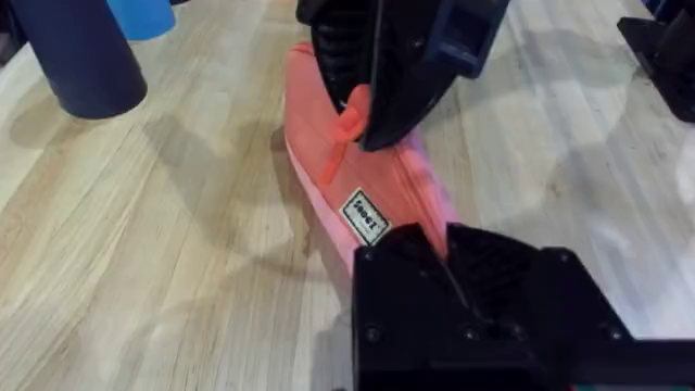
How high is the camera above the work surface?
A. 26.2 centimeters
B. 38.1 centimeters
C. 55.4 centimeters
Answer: A
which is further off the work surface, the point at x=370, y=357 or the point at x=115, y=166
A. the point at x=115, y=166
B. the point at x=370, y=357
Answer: B
